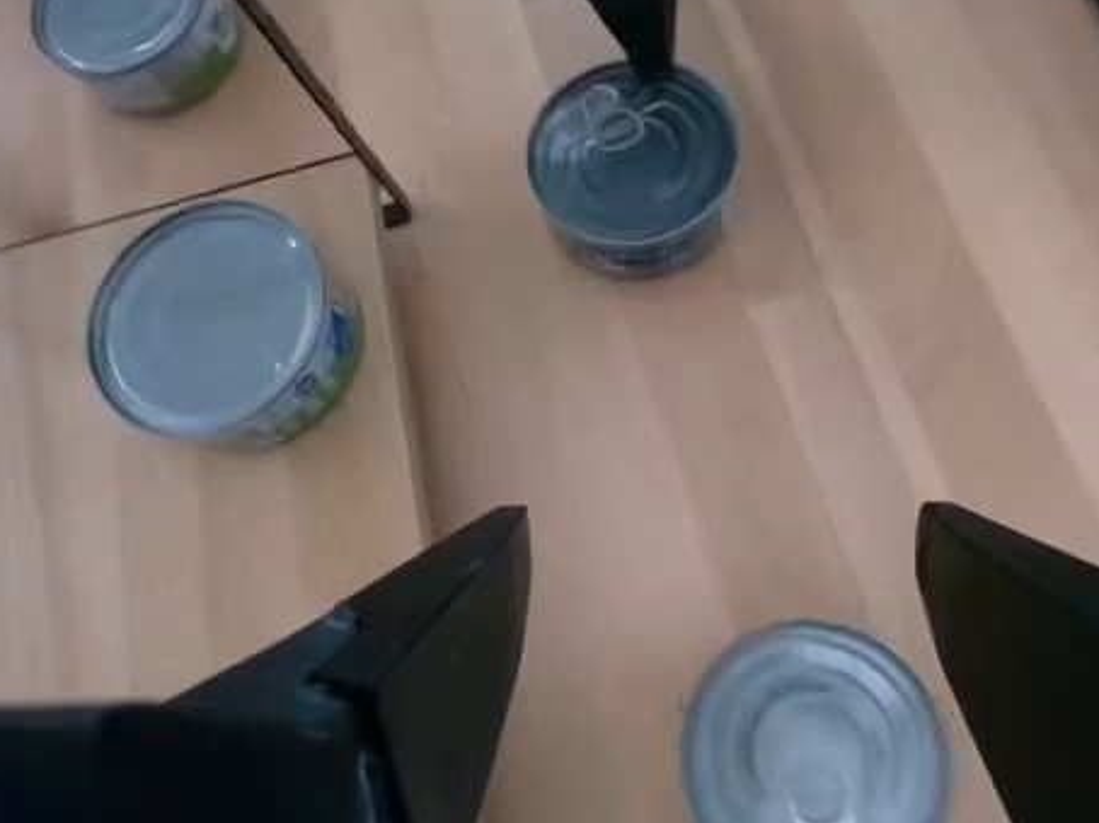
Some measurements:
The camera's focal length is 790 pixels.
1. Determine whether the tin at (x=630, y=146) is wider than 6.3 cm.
yes
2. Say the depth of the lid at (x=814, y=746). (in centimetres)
The range from the camera to the lid at (x=814, y=746) is 26 cm.
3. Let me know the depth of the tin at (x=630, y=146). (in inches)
From the lens, the tin at (x=630, y=146) is about 13 in away.
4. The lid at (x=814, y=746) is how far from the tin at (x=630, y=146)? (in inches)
The tin at (x=630, y=146) and the lid at (x=814, y=746) sit about 9 in from each other.
